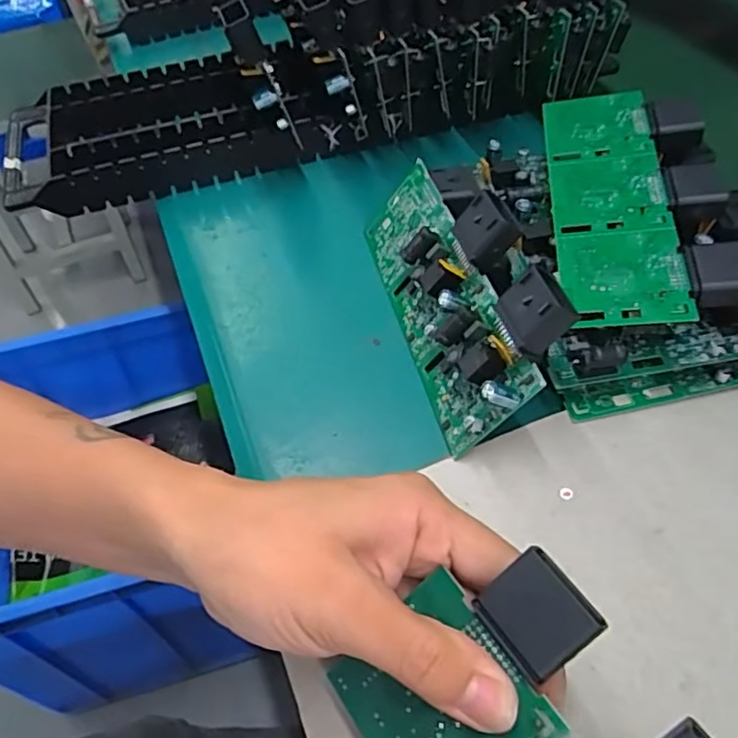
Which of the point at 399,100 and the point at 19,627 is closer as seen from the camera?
the point at 399,100

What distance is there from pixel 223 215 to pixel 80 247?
3.669 feet

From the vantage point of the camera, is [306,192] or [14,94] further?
[14,94]

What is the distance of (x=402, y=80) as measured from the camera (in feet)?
1.38

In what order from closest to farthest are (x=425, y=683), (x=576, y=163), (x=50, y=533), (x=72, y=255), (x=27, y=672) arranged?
(x=425, y=683) → (x=50, y=533) → (x=576, y=163) → (x=27, y=672) → (x=72, y=255)

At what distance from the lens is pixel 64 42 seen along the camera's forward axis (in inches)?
55.53

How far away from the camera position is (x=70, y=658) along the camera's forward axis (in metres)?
0.78

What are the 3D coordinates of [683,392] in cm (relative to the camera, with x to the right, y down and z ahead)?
(15.9, 1.2, 31.9)

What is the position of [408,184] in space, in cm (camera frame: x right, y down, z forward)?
(2.4, -11.4, 38.8)

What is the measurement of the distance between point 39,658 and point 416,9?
806 millimetres

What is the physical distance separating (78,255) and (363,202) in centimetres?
117.9

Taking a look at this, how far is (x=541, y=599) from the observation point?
0.20m

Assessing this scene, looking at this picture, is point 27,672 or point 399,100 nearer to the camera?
point 399,100

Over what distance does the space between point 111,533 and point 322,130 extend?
324 mm

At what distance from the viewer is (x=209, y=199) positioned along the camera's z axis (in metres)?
0.46

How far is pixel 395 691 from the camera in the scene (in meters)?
0.21

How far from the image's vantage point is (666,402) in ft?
1.04

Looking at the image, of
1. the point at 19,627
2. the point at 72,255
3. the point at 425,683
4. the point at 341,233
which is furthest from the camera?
the point at 72,255

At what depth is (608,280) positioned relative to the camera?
0.31 metres

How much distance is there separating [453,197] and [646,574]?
0.750 ft

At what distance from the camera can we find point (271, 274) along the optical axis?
1.317 feet

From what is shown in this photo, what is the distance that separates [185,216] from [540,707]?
0.37 metres

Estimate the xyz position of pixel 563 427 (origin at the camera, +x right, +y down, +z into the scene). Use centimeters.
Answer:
(9.6, 2.9, 31.1)
